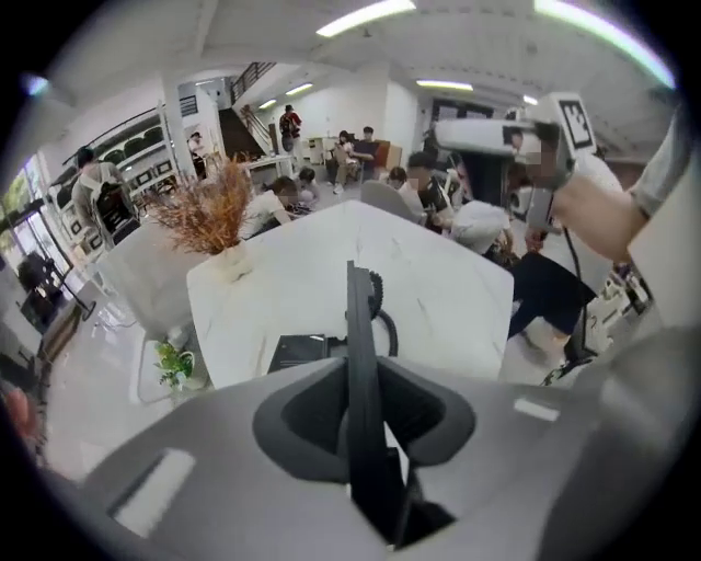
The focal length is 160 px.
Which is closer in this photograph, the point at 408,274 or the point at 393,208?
the point at 408,274

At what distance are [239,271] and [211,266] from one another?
134 mm

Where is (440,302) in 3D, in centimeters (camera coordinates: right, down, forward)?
(18.9, 5.3, 33.5)

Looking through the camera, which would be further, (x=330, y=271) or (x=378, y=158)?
(x=378, y=158)

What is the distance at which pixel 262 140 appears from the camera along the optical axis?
4.035 meters

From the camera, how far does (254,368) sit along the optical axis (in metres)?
0.229

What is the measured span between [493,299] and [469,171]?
0.335 metres

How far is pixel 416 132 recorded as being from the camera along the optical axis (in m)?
3.592

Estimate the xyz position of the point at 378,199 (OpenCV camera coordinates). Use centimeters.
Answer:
(14.4, -47.2, 92.6)

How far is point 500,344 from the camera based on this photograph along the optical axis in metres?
0.257

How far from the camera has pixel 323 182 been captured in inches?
149.09

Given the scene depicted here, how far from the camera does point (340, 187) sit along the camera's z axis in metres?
3.318

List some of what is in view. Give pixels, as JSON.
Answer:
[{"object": "handset", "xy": [359, 319]}]

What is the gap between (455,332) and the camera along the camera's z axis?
0.285 metres

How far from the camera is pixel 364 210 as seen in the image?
651mm

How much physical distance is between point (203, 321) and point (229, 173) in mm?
308

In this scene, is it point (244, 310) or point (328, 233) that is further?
point (328, 233)

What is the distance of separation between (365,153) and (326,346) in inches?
148.02
